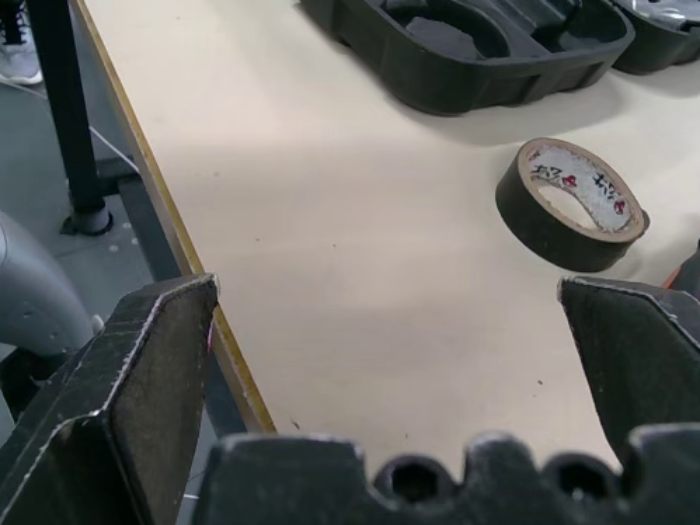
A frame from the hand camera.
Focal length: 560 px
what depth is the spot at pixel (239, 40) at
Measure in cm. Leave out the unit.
23.6
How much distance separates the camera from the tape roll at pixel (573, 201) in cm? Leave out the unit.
21.8
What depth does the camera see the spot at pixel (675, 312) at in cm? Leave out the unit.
7.2
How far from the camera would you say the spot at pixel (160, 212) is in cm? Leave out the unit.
18.0
